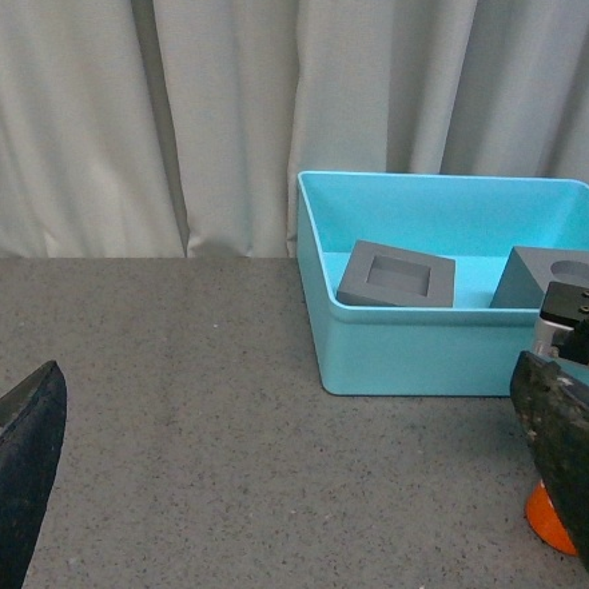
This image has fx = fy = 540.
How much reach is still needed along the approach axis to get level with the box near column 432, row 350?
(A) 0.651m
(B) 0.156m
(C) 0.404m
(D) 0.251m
D
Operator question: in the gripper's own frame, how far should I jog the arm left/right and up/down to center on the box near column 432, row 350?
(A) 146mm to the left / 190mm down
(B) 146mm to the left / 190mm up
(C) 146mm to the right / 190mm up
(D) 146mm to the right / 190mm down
D
